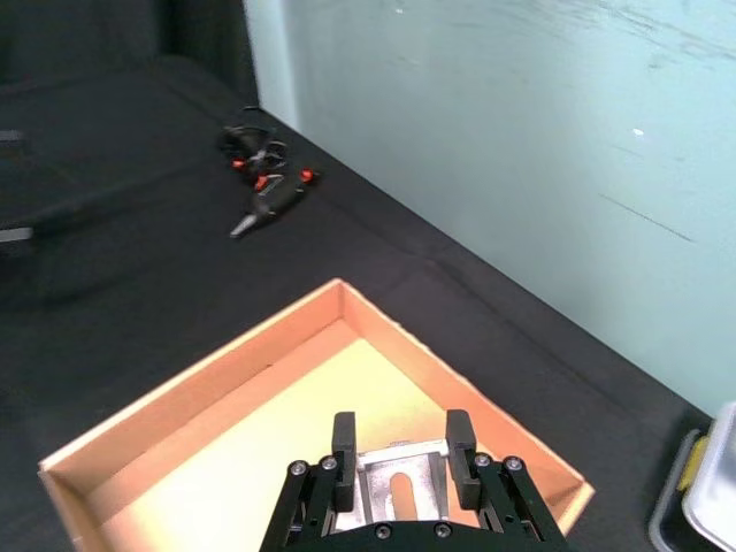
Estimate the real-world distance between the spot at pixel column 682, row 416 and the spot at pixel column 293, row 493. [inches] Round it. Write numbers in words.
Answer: twelve inches
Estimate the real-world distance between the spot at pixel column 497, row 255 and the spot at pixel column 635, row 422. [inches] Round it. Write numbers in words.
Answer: nineteen inches
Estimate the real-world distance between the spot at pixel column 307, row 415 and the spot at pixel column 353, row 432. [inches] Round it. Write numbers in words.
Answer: six inches
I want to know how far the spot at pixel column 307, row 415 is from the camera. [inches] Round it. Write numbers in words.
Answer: twelve inches
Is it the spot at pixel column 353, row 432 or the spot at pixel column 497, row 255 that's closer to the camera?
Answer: the spot at pixel column 353, row 432
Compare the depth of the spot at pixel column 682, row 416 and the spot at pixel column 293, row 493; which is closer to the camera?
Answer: the spot at pixel column 293, row 493
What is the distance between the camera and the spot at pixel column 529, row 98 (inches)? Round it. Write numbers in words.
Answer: twenty-three inches
